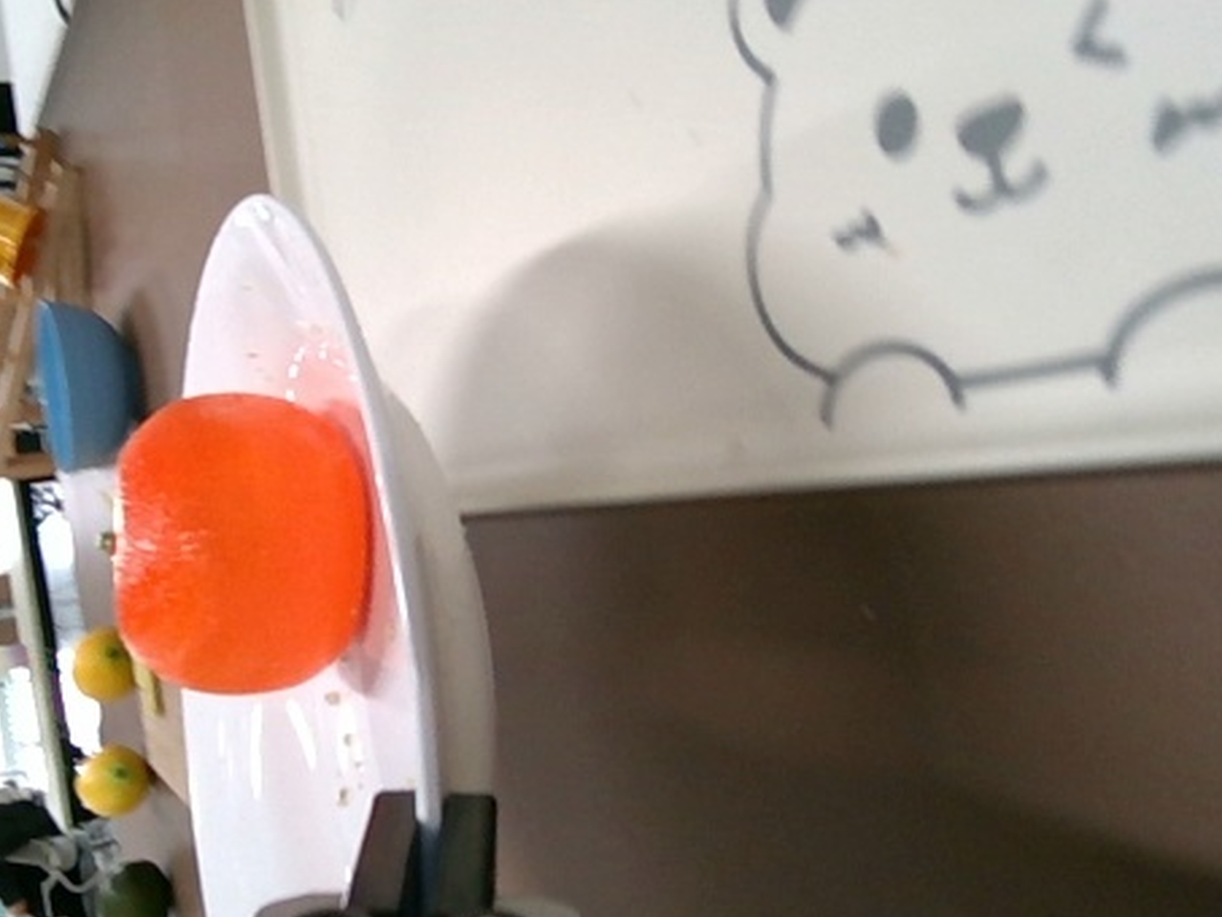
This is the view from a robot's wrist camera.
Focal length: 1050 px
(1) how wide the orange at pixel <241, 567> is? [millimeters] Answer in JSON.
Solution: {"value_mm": 52}
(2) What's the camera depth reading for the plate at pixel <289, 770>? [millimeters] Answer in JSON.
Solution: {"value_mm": 287}
